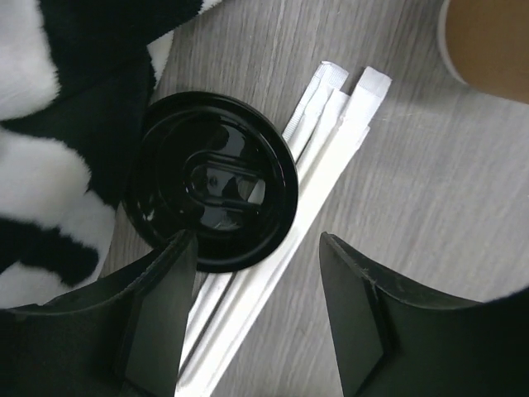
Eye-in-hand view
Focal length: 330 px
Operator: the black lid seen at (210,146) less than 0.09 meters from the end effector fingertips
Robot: Yes
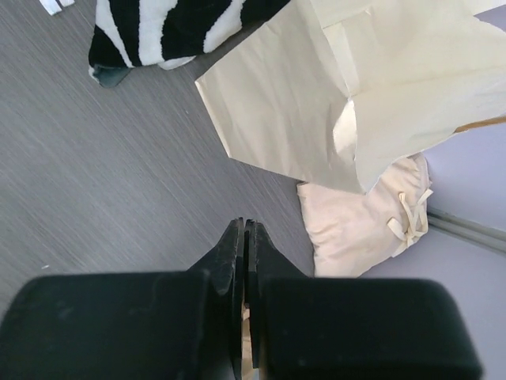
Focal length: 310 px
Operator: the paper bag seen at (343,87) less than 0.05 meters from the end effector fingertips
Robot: No
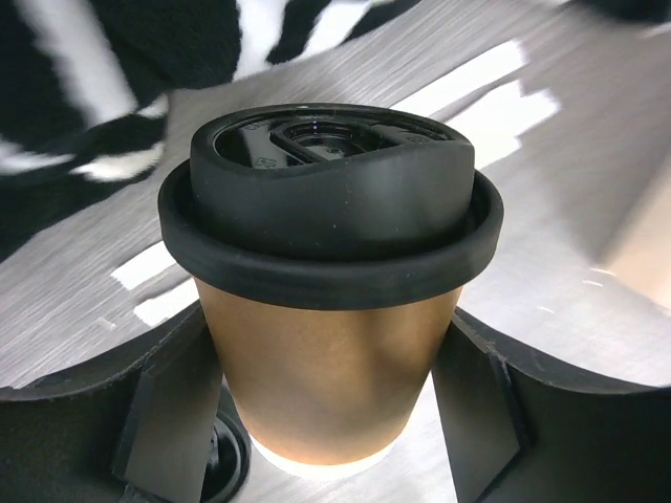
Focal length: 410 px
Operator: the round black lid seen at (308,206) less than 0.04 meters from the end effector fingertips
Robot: No
